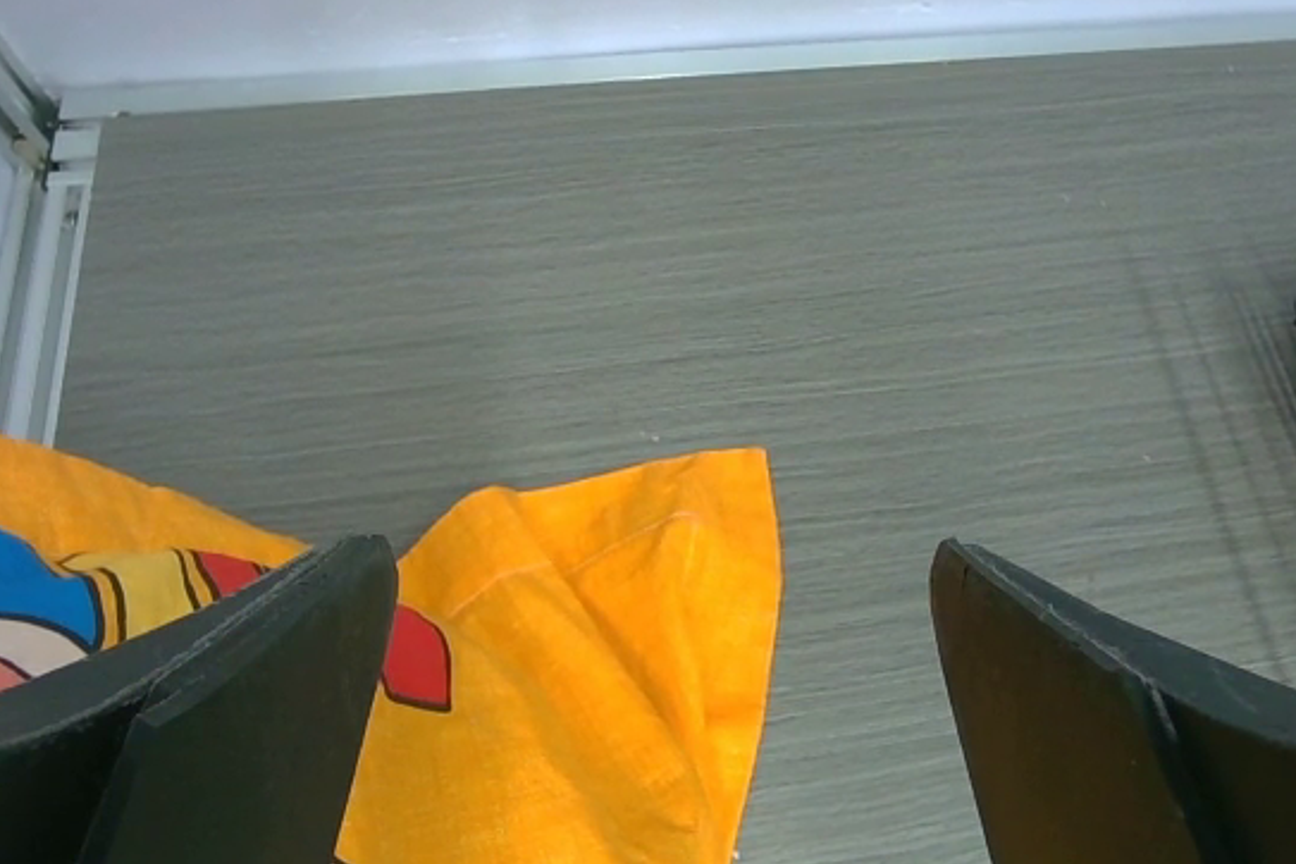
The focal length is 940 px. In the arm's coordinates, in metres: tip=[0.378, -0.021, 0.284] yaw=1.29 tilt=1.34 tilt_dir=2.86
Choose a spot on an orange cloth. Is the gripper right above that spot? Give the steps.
Orange cloth: pixel (540, 831)
Spot straight below the gripper: (649, 756)
Gap right in the image: about -0.033 m
Gap up in the image: about -0.030 m
Image right, in the arm's axes = (cos(yaw), sin(yaw)) = (cos(1.29), sin(1.29)) = (0.277, 0.961)
Image up, in the arm's axes = (-sin(yaw), cos(yaw)) = (-0.961, 0.277)
Move = gap right * image right + gap up * image up = -0.033 * (0.277, 0.961) + (-0.030) * (-0.961, 0.277) = (0.020, -0.040) m
Goal = tip + move = (0.378, -0.021) + (0.020, -0.040) = (0.398, -0.061) m
Length of the move = sqrt(0.020^2 + (-0.040)^2) = 0.045 m
Lined up (within 0.02 m)? 0.045 >= 0.02, so no
